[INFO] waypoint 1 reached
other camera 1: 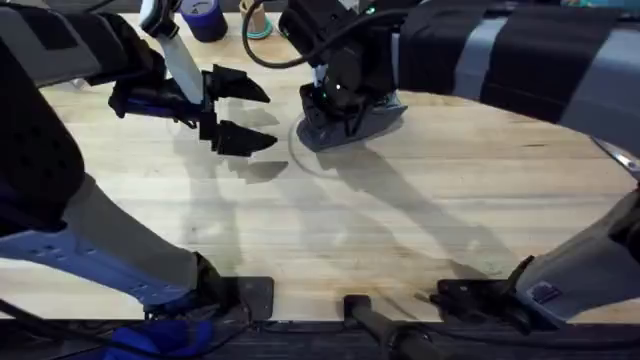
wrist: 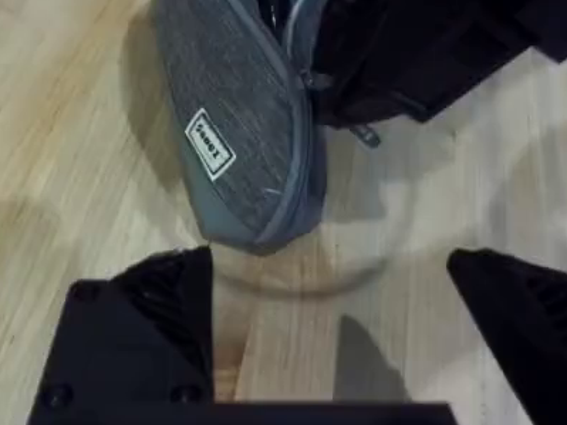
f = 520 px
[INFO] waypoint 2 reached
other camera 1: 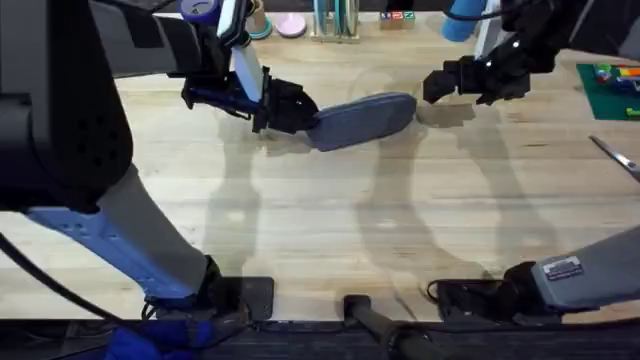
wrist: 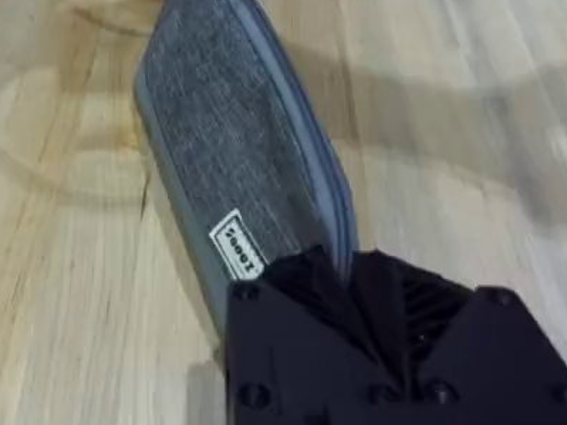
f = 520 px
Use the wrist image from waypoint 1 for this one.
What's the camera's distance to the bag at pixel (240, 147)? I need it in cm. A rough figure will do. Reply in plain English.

27 centimetres.

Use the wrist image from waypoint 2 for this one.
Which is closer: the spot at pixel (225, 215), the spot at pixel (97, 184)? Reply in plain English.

Looks like the spot at pixel (225, 215).

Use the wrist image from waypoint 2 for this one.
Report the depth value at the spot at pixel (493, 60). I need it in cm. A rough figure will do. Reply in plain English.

About 42 centimetres from the camera.

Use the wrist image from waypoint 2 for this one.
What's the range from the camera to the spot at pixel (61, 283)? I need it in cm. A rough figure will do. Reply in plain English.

The spot at pixel (61, 283) sits about 26 centimetres away.

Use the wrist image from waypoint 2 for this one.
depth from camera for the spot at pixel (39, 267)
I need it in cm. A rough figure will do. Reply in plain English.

About 26 centimetres from the camera.

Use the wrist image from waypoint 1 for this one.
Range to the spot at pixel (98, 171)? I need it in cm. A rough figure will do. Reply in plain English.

The camera is 30 centimetres from the spot at pixel (98, 171).

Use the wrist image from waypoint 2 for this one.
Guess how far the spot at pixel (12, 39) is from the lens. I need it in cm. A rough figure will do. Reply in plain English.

It's about 35 centimetres away.

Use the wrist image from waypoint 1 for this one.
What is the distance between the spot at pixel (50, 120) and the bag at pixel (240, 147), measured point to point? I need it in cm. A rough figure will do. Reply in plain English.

roughly 13 centimetres

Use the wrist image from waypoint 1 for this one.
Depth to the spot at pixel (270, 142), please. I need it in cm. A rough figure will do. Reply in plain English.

Roughly 26 centimetres.

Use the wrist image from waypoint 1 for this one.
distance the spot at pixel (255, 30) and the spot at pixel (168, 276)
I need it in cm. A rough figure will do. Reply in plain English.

It's about 16 centimetres.

